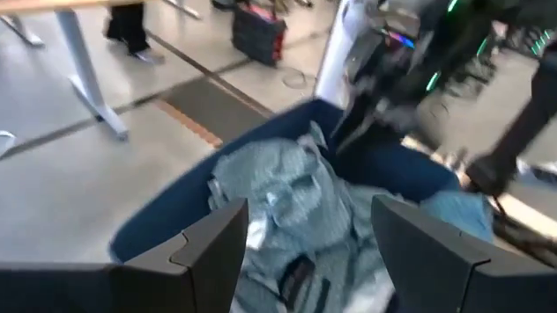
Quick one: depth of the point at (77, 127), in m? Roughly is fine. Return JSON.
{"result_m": 1.7}
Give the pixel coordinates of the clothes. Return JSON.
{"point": [297, 195]}
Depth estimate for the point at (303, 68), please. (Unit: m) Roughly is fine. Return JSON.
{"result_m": 2.7}
